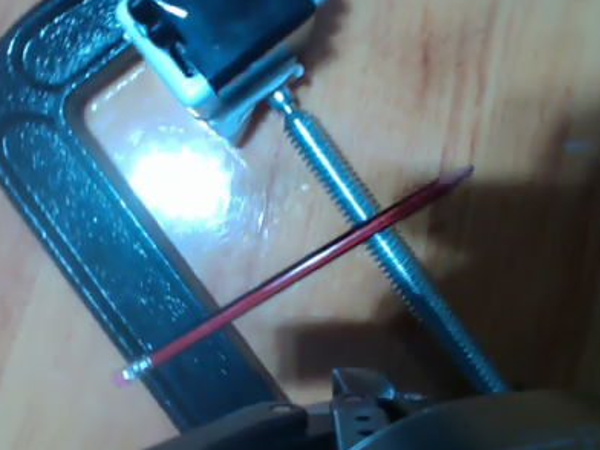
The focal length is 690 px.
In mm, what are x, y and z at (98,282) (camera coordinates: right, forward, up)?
(-91, 306, -26)

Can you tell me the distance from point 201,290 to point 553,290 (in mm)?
159

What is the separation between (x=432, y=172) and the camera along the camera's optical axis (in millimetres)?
322

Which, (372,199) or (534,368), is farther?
(534,368)

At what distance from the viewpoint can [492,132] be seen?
0.322m

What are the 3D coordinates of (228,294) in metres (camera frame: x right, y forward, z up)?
(-0.033, 0.321, -0.033)

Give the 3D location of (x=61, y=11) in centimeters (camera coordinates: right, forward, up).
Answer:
(-10.4, 29.7, 9.4)

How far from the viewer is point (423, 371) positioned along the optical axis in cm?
32.4

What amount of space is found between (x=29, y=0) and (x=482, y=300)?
25.0 centimetres

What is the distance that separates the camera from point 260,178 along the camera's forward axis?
32.0 cm

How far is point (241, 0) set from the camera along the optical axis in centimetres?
23.3

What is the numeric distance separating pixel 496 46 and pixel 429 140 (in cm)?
5.1

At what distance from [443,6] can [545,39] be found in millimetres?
48

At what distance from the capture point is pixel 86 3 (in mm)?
298

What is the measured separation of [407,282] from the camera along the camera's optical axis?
11.87 inches

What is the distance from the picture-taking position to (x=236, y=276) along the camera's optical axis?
12.62 inches

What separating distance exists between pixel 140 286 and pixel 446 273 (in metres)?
0.139

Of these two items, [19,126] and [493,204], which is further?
[493,204]

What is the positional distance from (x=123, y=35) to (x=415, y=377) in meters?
0.202

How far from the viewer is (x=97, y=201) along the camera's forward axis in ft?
0.998

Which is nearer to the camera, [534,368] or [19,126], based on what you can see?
[19,126]
